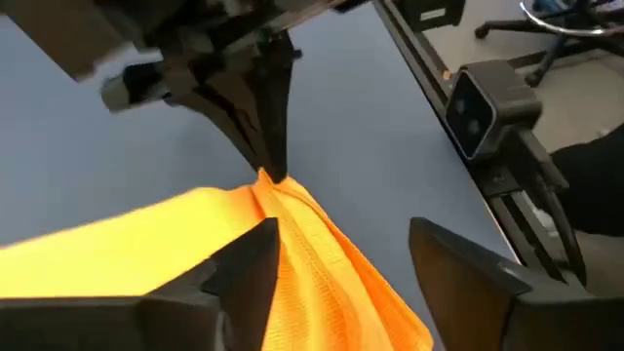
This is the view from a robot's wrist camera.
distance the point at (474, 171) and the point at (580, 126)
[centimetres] About 143.8 centimetres.
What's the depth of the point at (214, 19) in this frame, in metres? About 0.150 metres.
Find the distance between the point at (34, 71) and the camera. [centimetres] About 40.9 centimetres.
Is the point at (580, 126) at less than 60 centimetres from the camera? No.
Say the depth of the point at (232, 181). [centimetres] About 24.1 centimetres.
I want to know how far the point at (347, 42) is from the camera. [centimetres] About 31.2 centimetres.
